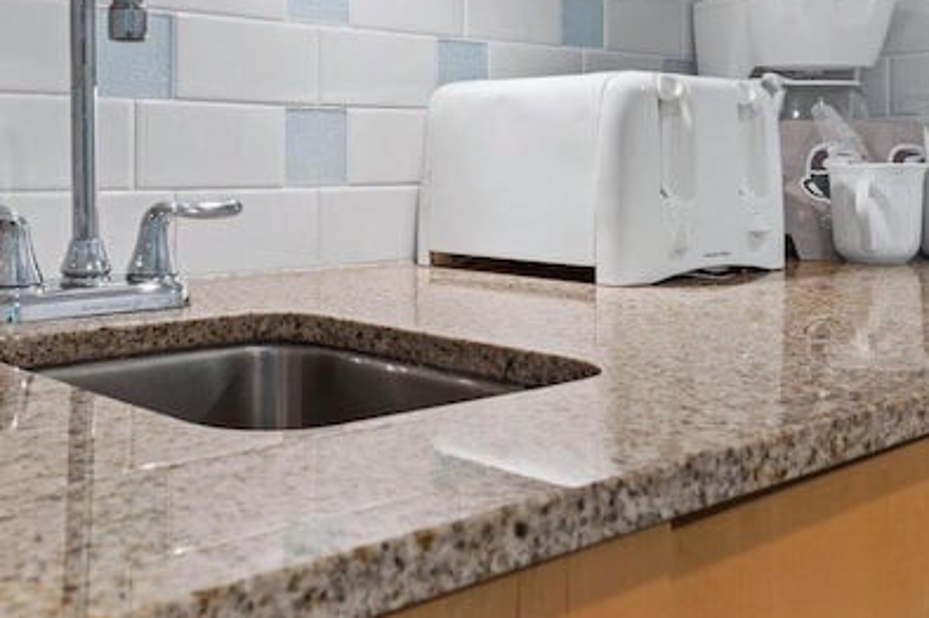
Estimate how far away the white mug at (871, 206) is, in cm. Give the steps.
Endpoints: (877, 162), (877, 264)
Real size ≈ 12.8 cm
Size in the image = 264 − 162 = 102 px
Focal length ≈ 1200 px
Depth = focal length × real size ÷ size in the image = 1200 × 12.8 ÷ 102 = 150.6 cm
